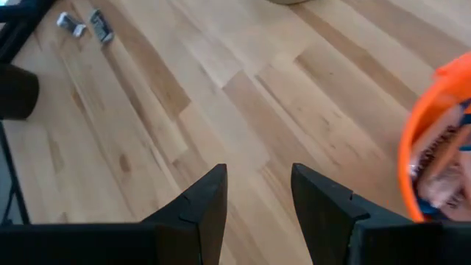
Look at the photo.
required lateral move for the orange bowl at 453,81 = Right.
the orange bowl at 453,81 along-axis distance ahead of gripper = 1.6 inches.
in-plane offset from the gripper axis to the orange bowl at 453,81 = Right: 4.4 inches, up: 1.4 inches.
